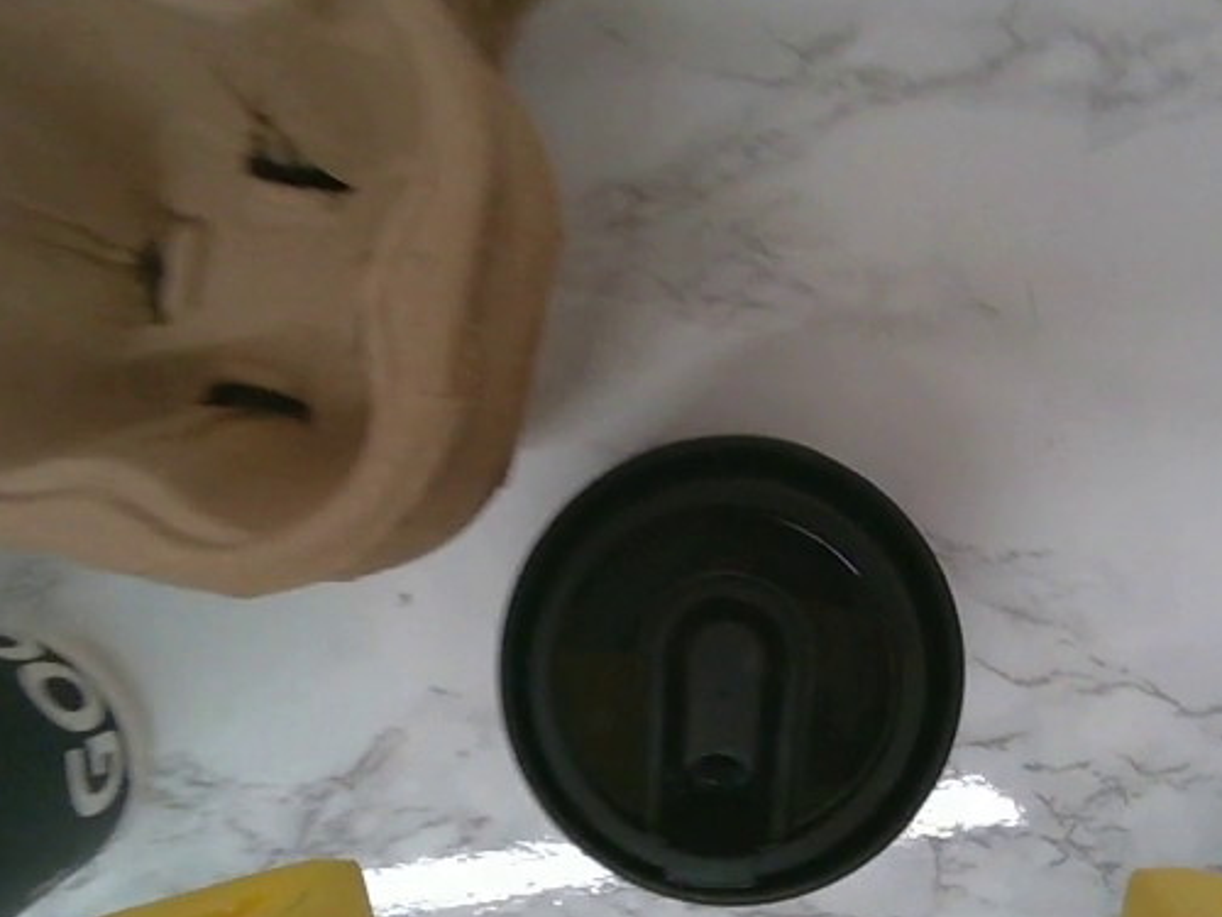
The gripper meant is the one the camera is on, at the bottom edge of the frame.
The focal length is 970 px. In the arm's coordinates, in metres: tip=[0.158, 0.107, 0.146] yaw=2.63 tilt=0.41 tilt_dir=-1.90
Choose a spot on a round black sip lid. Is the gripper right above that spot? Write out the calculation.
Round black sip lid: at (731, 644)
Going straight down, the gripper lands at: (783, 718)
Gap right in the picture ~ -0.009 m
Gap up in the picture ~ 0.013 m
Picture right, in the arm's axes = (cos(yaw), sin(yaw)) = (cos(2.63), sin(2.63)) = (-0.872, 0.490)
Picture up, in the arm's axes = (-sin(yaw), cos(yaw)) = (-0.490, -0.872)
Move = gap right * picture right + gap up * picture up = -0.009 * (-0.872, 0.490) + 0.013 * (-0.490, -0.872) = (0.001, -0.016) m
New position = tip + move = (0.158, 0.107) + (0.001, -0.016) = (0.159, 0.091) m
Length of the move = sqrt(0.001**2 + (-0.016)**2) = 0.016 m
Lined up (within 0.02 m)? 0.016 < 0.02, so yes
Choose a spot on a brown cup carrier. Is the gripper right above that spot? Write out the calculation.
Brown cup carrier: at (260, 216)
Going straight down, the gripper lands at: (783, 718)
Gap right in the picture ~ -0.103 m
Gap up in the picture ~ 0.095 m
Picture right, in the arm's axes = (cos(yaw), sin(yaw)) = (cos(2.63), sin(2.63)) = (-0.872, 0.490)
Picture up, in the arm's axes = (-sin(yaw), cos(yaw)) = (-0.490, -0.872)
Move = gap right * picture right + gap up * picture up = -0.103 * (-0.872, 0.490) + 0.095 * (-0.490, -0.872) = (0.043, -0.133) m
New position = tip + move = (0.158, 0.107) + (0.043, -0.133) = (0.201, -0.026) m
Length of the move = sqrt(0.043**2 + (-0.133)**2) = 0.140 m
Lined up (within 0.02 m)? 0.140 >= 0.02, so no
